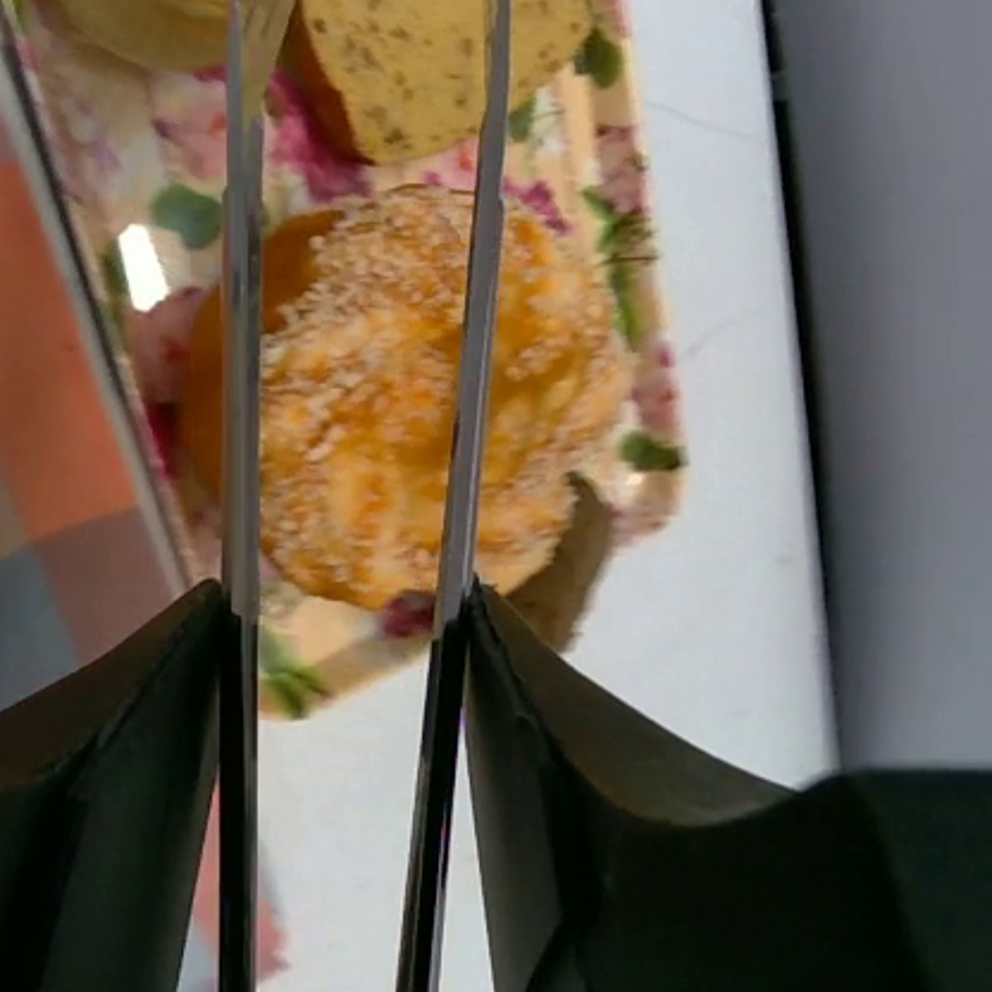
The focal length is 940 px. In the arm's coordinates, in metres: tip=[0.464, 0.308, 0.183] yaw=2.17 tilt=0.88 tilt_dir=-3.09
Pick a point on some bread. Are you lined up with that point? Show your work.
Bread: at (361, 423)
Spot straight below the gripper: (89, 474)
Error right in the image ≈ 0.052 m
Error up in the image ≈ 0.019 m
Image right, in the arm's axes = (cos(yaw), sin(yaw)) = (cos(2.17), sin(2.17)) = (-0.564, 0.826)
Image up, in the arm's axes = (-sin(yaw), cos(yaw)) = (-0.826, -0.564)
Move = error right × image right + error up × image up = 0.052 × (-0.564, 0.826) + 0.019 × (-0.826, -0.564) = (-0.045, 0.032) m
Target = tip + move = (0.464, 0.308) + (-0.045, 0.032) = (0.419, 0.340) m
Length of the move = √((-0.045)² + 0.032²) = 0.055 m
Lined up (within 0.02 m)? 0.055 ≥ 0.02, so no
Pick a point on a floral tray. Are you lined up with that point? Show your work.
Floral tray: at (175, 177)
Spot straight below the gripper: (89, 474)
Error right in the image ≈ 0.029 m
Error up in the image ≈ 0.088 m
Image right, in the arm's axes = (cos(yaw), sin(yaw)) = (cos(2.17), sin(2.17)) = (-0.564, 0.826)
Image up, in the arm's axes = (-sin(yaw), cos(yaw)) = (-0.826, -0.564)
Move = error right × image right + error up × image up = 0.029 × (-0.564, 0.826) + 0.088 × (-0.826, -0.564) = (-0.089, -0.026) m
Target = tip + move = (0.464, 0.308) + (-0.089, -0.026) = (0.375, 0.282) m
Length of the move = √((-0.089)² + (-0.026)²) = 0.093 m
Lined up (within 0.02 m)? 0.093 ≥ 0.02, so no
